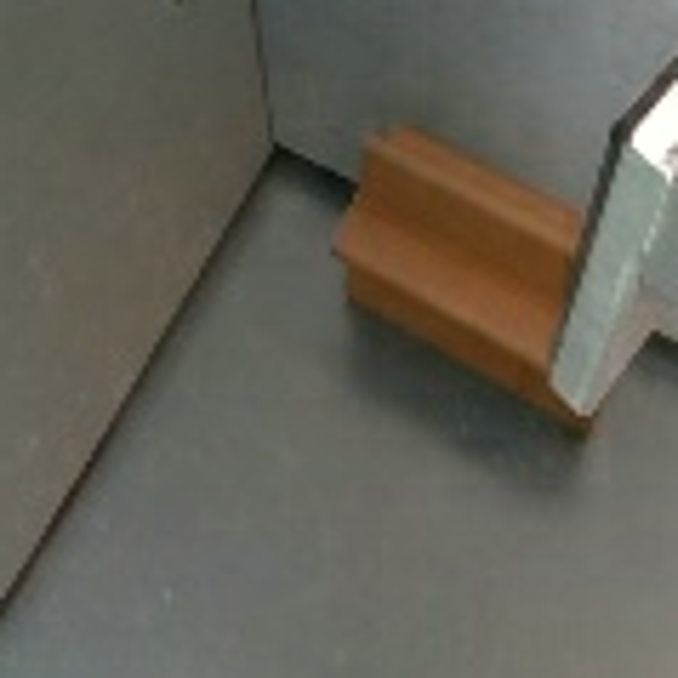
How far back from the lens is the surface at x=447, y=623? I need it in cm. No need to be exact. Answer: 29
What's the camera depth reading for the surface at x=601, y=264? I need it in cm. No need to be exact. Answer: 12
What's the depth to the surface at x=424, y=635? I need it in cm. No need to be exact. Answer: 29
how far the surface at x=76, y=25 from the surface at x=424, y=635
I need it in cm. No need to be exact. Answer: 20
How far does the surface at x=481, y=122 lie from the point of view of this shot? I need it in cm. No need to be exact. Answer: 34
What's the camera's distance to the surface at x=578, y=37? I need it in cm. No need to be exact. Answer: 33
